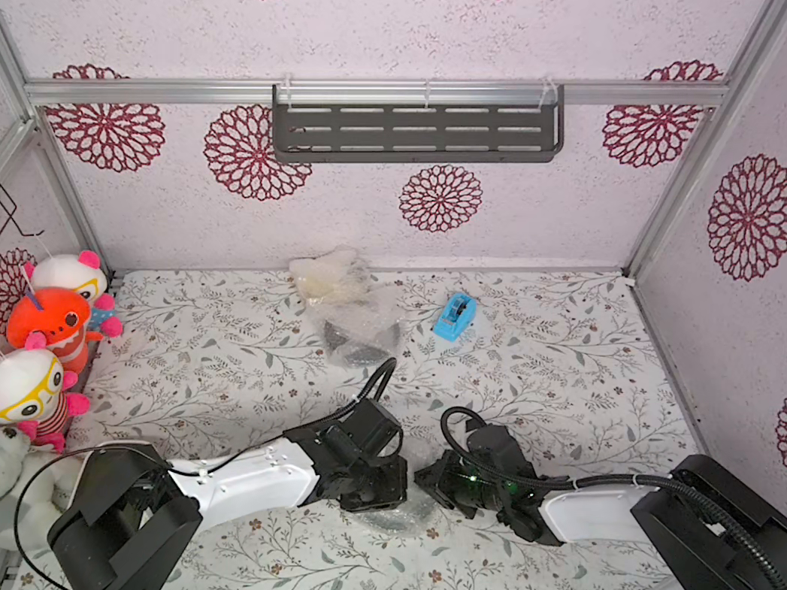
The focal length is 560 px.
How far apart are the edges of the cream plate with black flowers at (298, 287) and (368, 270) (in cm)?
15.5
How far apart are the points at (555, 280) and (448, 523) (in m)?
0.618
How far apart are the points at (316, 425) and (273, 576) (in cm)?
27.9
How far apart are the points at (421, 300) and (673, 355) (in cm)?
53.5
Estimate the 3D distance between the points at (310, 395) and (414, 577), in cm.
36.2
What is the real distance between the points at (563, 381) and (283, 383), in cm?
53.2
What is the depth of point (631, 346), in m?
1.117
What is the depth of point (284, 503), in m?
0.620
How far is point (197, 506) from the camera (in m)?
0.479
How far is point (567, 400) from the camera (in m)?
1.037
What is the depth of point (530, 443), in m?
0.978
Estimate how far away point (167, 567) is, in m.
0.476
